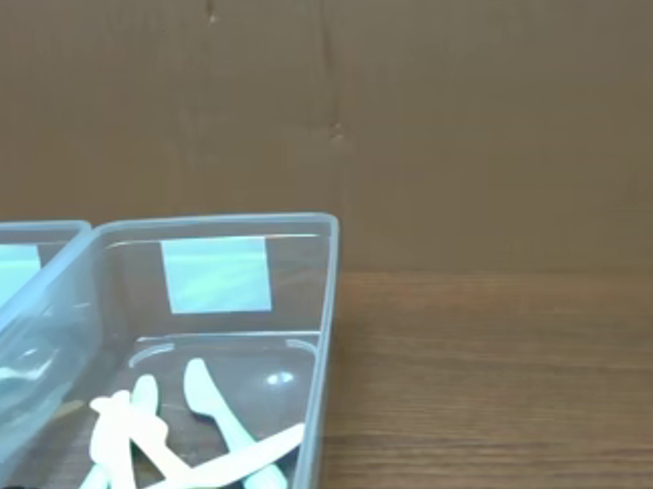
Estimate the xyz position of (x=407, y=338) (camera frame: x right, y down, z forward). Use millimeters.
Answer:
(64, 75, 514)

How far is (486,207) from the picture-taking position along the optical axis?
0.603m

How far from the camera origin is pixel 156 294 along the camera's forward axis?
0.530 meters

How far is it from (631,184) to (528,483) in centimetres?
32.5

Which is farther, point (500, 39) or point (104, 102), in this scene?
point (104, 102)

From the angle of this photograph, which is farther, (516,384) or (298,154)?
(298,154)

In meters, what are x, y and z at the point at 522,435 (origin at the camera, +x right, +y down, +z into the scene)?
(0.121, 0.118, 0.394)

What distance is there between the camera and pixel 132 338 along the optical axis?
1.747 ft

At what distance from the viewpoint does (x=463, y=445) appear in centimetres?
39.1

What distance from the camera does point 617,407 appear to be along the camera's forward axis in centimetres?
41.2

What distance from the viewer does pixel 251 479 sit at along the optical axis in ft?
1.188

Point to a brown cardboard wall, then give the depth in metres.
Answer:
(524, 77), 0.552 metres

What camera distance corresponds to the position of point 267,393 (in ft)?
1.496

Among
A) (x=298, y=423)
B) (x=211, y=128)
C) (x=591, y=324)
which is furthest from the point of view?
(x=211, y=128)

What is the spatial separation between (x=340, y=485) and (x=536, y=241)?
13.21 inches

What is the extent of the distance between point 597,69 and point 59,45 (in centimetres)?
47.5

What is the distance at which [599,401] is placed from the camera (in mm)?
419

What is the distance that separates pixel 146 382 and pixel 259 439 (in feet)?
0.362
